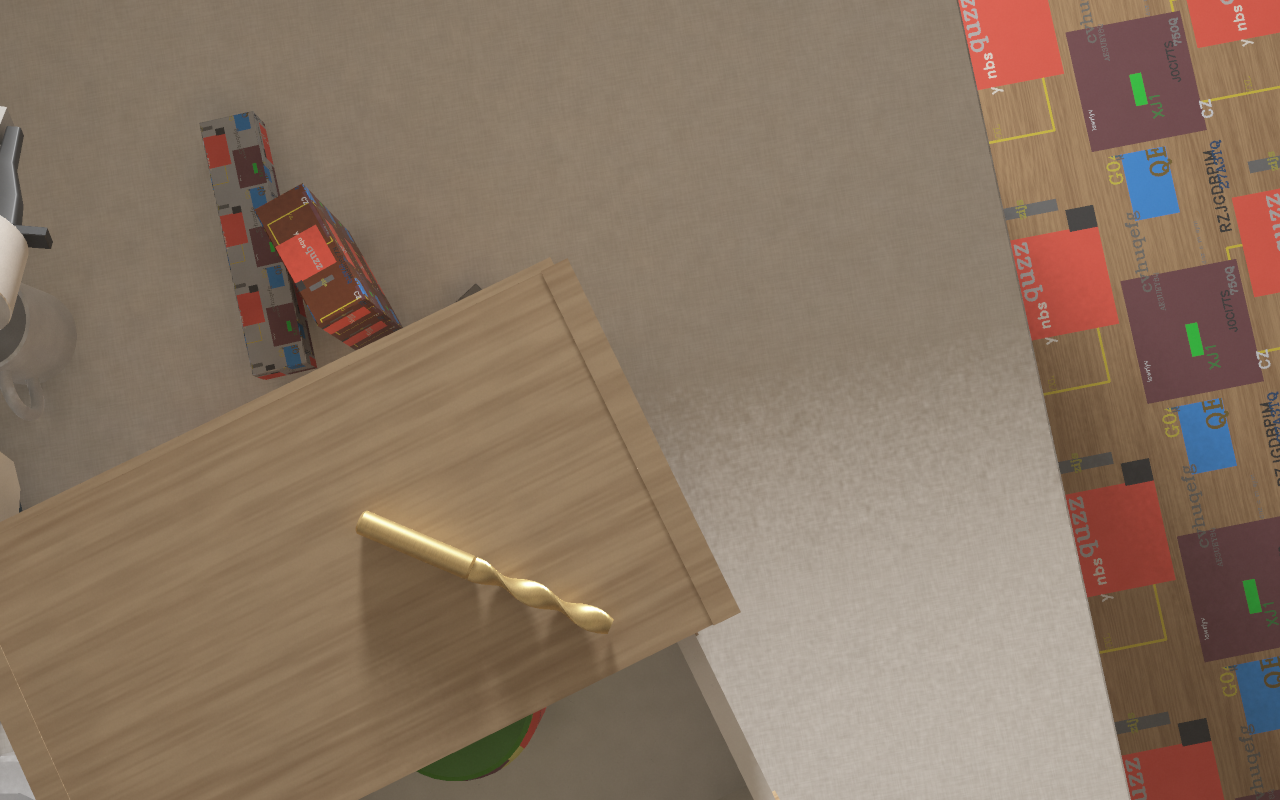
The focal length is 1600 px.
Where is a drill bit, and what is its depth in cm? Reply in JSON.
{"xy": [476, 570], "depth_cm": 61.7}
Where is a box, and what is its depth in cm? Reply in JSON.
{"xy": [327, 268], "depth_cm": 112.0}
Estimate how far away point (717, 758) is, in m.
0.744
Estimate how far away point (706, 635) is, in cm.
128.3
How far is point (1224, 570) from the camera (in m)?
2.125
